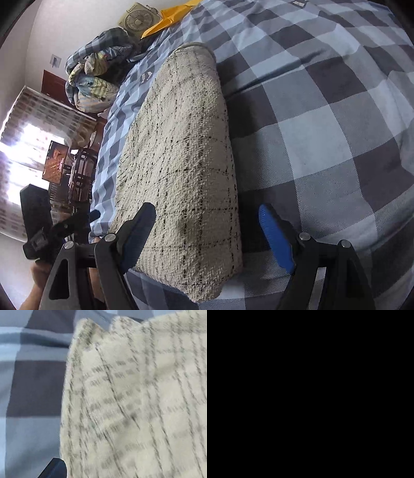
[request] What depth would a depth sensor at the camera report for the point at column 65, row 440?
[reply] 18.3 cm.
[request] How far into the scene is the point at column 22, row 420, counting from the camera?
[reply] 19.3 cm.
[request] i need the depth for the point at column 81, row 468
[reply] 17.5 cm.
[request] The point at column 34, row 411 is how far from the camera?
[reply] 20.0 cm.
